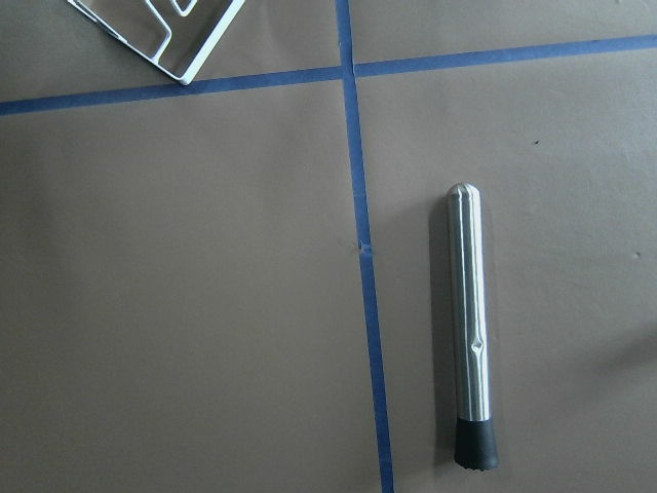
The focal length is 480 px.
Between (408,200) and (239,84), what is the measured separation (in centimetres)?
15.5

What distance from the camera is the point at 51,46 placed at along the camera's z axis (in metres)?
0.361

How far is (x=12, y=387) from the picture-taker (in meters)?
0.372

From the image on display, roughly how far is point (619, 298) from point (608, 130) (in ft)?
0.419

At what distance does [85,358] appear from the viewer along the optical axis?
0.371 meters

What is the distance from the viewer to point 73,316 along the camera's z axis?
0.369 m

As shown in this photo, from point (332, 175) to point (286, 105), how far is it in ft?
0.206

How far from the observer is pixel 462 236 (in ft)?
1.149

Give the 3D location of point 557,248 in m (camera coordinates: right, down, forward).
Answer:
(0.174, -0.001, 0.364)

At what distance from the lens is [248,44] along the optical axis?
1.180ft

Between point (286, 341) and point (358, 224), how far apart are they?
0.347ft

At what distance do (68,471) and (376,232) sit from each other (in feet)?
1.005

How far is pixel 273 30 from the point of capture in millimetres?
359

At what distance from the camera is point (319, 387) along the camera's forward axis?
1.214 feet

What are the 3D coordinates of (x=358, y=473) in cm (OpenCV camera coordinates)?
(2.3, 17.5, 37.3)

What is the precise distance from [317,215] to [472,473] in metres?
0.235

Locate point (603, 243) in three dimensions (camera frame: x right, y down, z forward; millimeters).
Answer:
(209, -4, 363)

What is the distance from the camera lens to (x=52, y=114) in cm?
36.3
